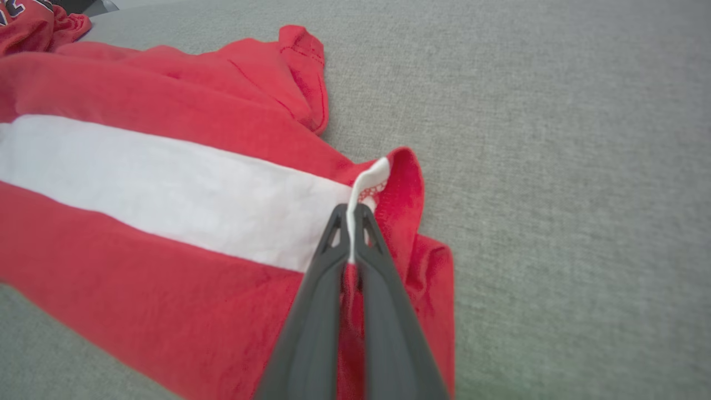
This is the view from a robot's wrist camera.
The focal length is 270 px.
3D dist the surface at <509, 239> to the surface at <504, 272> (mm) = 13
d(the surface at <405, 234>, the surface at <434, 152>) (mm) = 48
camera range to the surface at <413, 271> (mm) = 94
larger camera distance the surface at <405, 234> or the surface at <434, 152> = surface at <434, 152>
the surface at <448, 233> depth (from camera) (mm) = 106
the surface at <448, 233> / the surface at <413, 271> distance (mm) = 23
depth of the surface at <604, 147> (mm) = 112
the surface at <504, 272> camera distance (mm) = 96
